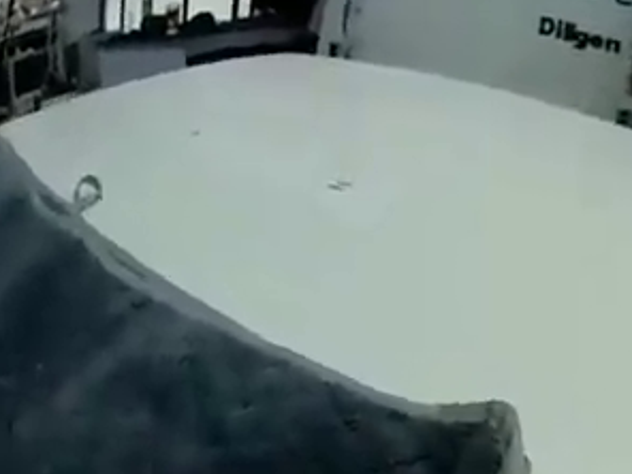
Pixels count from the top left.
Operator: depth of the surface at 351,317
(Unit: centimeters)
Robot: About 19.4 cm.
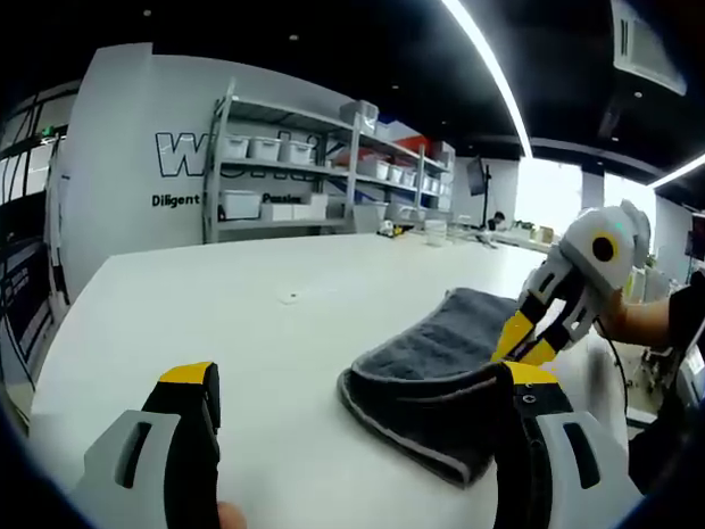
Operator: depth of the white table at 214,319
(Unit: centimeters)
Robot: About 32.1 cm.
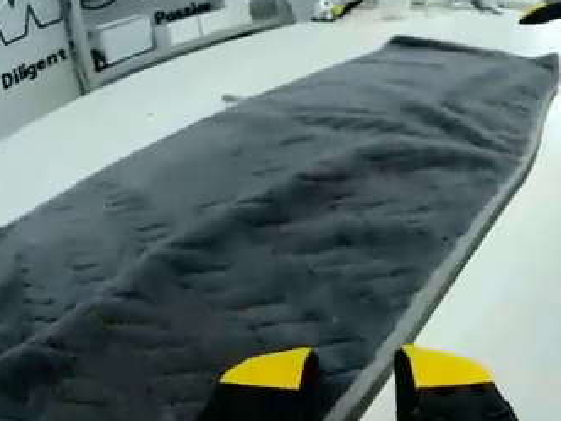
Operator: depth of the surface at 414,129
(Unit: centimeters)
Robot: About 27.7 cm.
